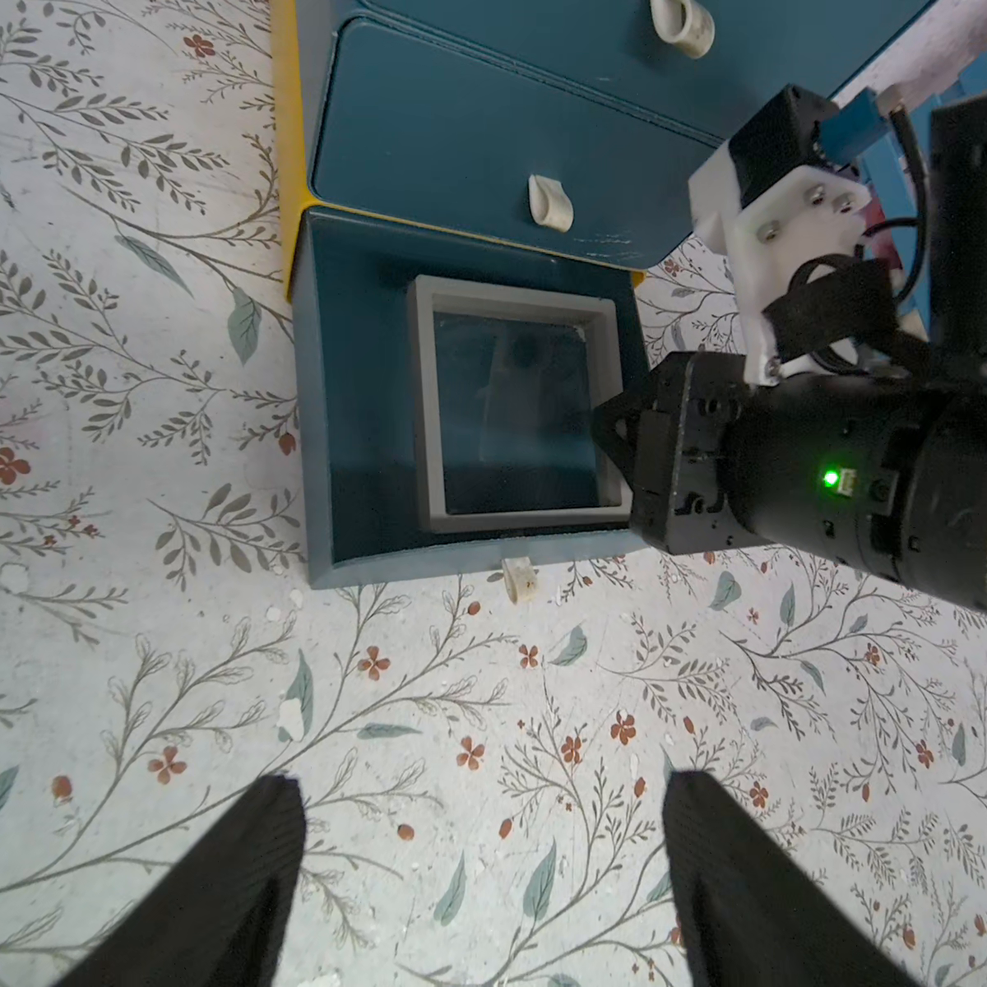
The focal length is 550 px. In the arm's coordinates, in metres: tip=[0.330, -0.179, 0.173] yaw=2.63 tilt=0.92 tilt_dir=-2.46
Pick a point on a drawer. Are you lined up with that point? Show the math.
Drawer: pixel (440, 132)
Spot straight below the gripper: (326, 746)
Gap right in the image ≈ -0.002 m
Gap up in the image ≈ 0.200 m
Image right, in the arm's axes = (cos(yaw), sin(yaw)) = (cos(2.63), sin(2.63)) = (-0.872, 0.490)
Image up, in the arm's axes = (-sin(yaw), cos(yaw)) = (-0.490, -0.872)
Move = gap right * image right + gap up * image up = -0.002 * (-0.872, 0.490) + 0.200 * (-0.490, -0.872) = (-0.096, -0.175) m
Target = tip + move = (0.330, -0.179) + (-0.096, -0.175) = (0.234, -0.354) m
Length of the move = sqrt((-0.096)^2 + (-0.175)^2) = 0.200 m
Lined up (within 0.02 m)? 0.200 >= 0.02, so no
